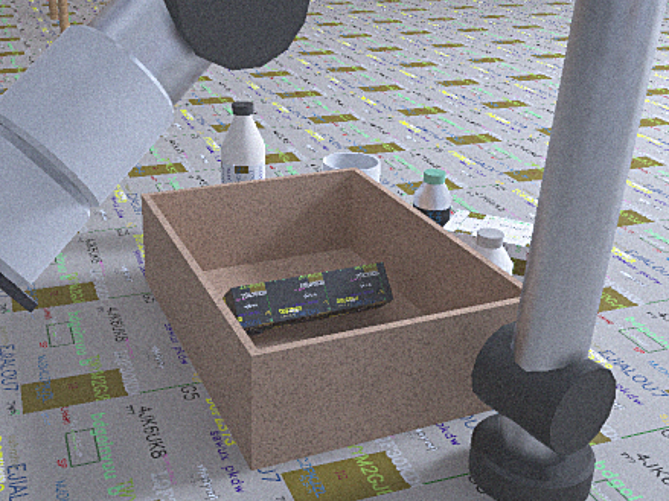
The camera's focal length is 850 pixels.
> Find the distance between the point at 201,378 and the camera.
~88.5 centimetres.
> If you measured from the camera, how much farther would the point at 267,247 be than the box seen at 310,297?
~17.4 centimetres.
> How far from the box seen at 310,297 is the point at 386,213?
~18.0 centimetres.
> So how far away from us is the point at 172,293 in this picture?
~95.4 centimetres.
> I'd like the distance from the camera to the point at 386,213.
~108.4 centimetres.
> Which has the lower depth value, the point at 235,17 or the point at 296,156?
The point at 235,17.
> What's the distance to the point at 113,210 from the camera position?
~129.3 centimetres.
